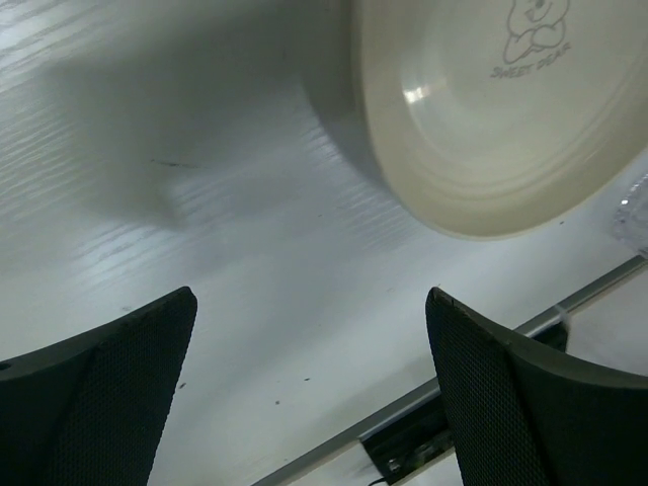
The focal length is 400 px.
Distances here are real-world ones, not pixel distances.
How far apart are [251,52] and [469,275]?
0.190 m

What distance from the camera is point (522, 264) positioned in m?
0.274

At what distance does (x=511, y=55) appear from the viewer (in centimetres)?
17.6

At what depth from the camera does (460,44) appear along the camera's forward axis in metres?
0.164

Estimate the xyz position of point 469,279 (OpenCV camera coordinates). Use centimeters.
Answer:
(9.5, 2.2, 26.0)

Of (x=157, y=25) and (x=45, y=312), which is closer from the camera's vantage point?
(x=157, y=25)

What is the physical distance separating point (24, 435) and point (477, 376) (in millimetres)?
92

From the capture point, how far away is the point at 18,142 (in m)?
0.127

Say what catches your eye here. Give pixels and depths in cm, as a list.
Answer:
- table (309, 294): 21.2 cm

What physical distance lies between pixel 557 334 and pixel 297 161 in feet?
0.975

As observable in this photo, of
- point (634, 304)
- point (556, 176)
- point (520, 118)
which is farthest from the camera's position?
point (634, 304)

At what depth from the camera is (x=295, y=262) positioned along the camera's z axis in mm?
197

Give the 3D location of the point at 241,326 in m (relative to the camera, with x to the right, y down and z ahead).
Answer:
(-0.043, 0.041, 0.207)

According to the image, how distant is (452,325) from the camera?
11.5 cm

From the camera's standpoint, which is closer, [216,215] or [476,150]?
[216,215]

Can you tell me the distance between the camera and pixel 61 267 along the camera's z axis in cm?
15.4

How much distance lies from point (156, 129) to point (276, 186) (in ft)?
0.171

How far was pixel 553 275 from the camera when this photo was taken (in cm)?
29.8
